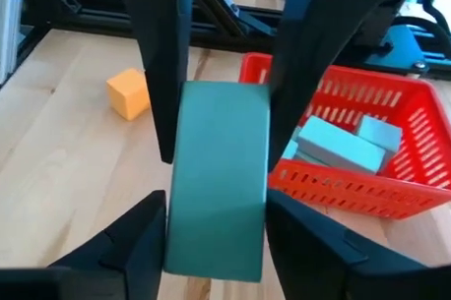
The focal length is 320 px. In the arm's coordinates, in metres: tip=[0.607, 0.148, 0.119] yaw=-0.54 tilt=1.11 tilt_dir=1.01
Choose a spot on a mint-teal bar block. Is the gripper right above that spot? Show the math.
Mint-teal bar block: pixel (220, 161)
Going straight down, the gripper lands at: (219, 202)
Error right in the image: about -0.003 m
Error up in the image: about 0.001 m
Image right, in the arm's axes = (cos(yaw), sin(yaw)) = (cos(-0.54), sin(-0.54)) = (0.858, -0.514)
Image up, in the arm's axes = (-sin(yaw), cos(yaw)) = (0.514, 0.858)
Move = error right * image right + error up * image up = -0.003 * (0.858, -0.514) + 0.001 * (0.514, 0.858) = (-0.002, 0.002) m
Target = tip + move = (0.607, 0.148) + (-0.002, 0.002) = (0.605, 0.150) m
Length of the move = sqrt((-0.002)^2 + 0.002^2) = 0.003 m
Lined up (within 0.02 m)? 0.003 < 0.02, so yes
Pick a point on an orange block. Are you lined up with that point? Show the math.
Orange block: pixel (128, 94)
Going straight down, the gripper lands at: (219, 202)
Error right in the image: about -0.061 m
Error up in the image: about 0.162 m
Image right, in the arm's axes = (cos(yaw), sin(yaw)) = (cos(-0.54), sin(-0.54)) = (0.858, -0.514)
Image up, in the arm's axes = (-sin(yaw), cos(yaw)) = (0.514, 0.858)
Move = error right * image right + error up * image up = -0.061 * (0.858, -0.514) + 0.162 * (0.514, 0.858) = (0.031, 0.170) m
Target = tip + move = (0.607, 0.148) + (0.031, 0.170) = (0.638, 0.318) m
Length of the move = sqrt(0.031^2 + 0.170^2) = 0.173 m
Lined up (within 0.02 m)? 0.173 >= 0.02, so no
